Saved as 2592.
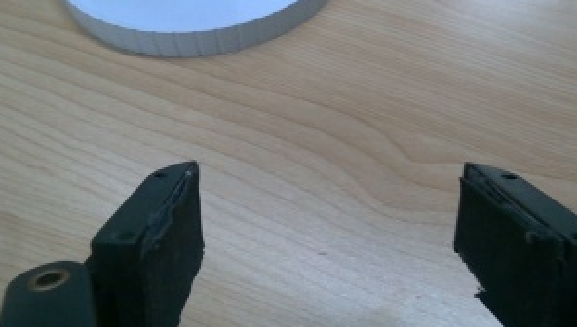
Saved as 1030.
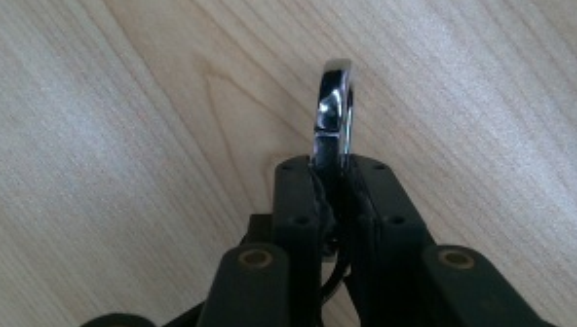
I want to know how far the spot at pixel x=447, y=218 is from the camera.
Approximately 11.2 centimetres.

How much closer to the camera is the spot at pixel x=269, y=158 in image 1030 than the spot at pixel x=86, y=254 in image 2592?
4.6 centimetres.

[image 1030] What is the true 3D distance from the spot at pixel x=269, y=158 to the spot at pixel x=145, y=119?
Approximately 3.6 centimetres.

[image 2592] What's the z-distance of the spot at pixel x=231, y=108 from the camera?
Approximately 19.6 centimetres.

